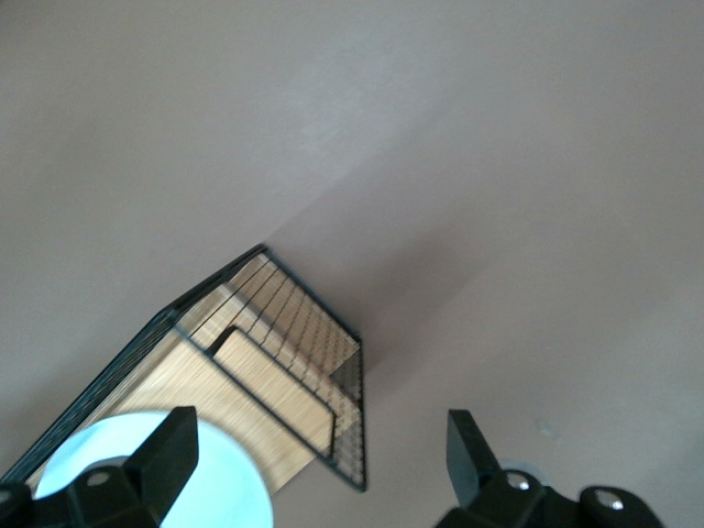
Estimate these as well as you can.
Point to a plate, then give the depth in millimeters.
(220, 488), 345 mm
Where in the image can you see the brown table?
No brown table in this image
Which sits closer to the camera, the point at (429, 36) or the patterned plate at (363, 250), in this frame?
No patterned plate in view
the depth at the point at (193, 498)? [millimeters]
347 mm
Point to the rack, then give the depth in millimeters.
(288, 342), 327 mm
